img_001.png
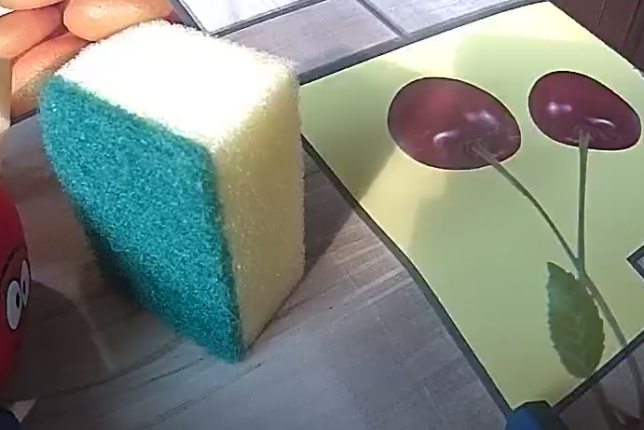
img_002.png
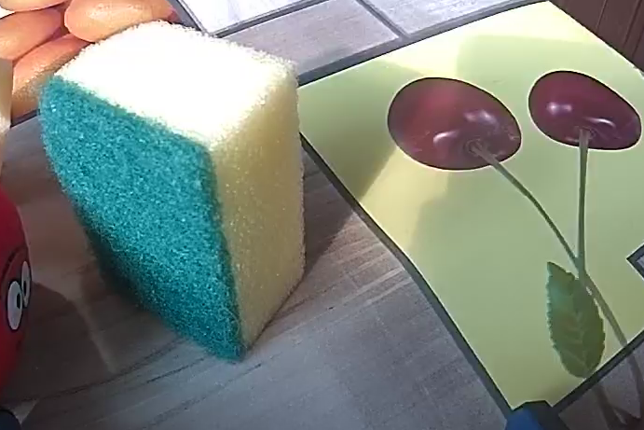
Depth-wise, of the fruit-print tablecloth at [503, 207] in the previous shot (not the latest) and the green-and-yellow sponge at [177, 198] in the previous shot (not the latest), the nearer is the green-and-yellow sponge.
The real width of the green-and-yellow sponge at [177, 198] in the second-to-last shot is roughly 1.9in.
